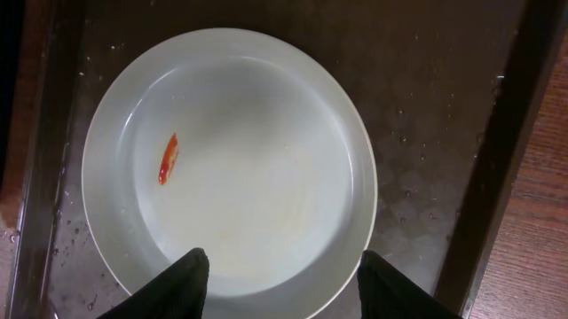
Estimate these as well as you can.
Q1. Give the horizontal offset in the image from the fingertips to the tray at pixel [438, 66]. Reply in plain English.
A1. The TCP must translate sideways to align with the tray at pixel [438, 66], by 92 mm to the right.

